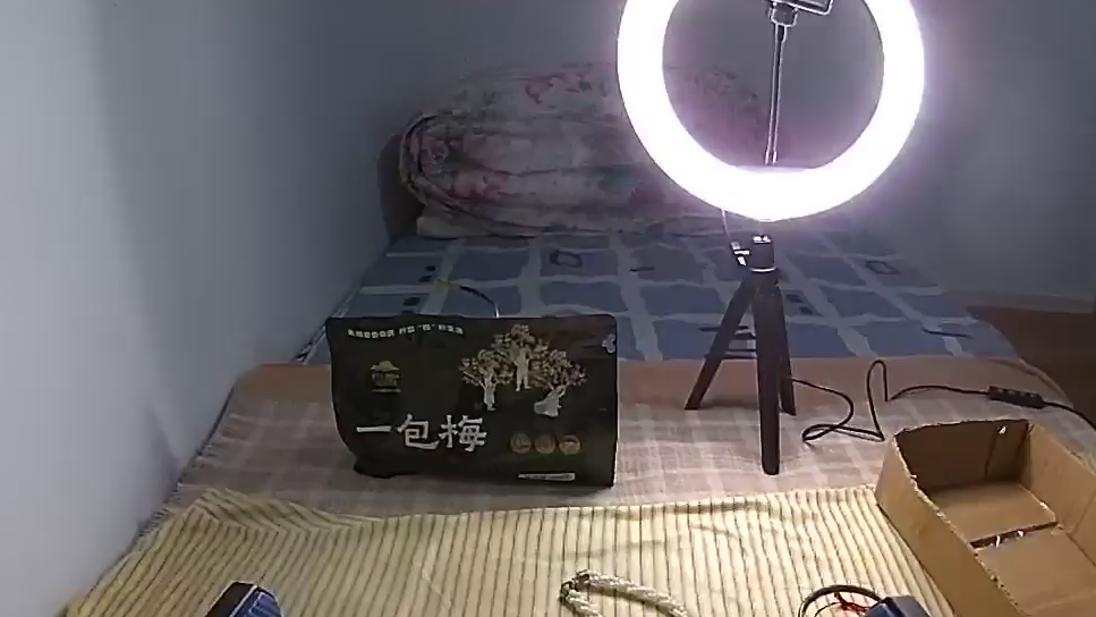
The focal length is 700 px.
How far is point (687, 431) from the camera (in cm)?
66.3
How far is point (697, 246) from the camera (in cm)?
128.4
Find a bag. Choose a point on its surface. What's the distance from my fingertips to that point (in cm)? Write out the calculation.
Where the fingertips would meet: at (559, 577), depth ≈ 13.1 cm
Bag: at (432, 394), depth ≈ 56.6 cm
Ahead = object depth - fingertip depth = 56.6 - 13.1 = 43.5 cm
Right of the fingertips ≈ -10.5 cm
Down from the fingertips ≈ -3.5 cm
Distance = √(ahead² + right² + down²) = √(43.5² + (-10.5)² + (-3.5)²) = 44.9 cm
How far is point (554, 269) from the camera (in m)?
1.15
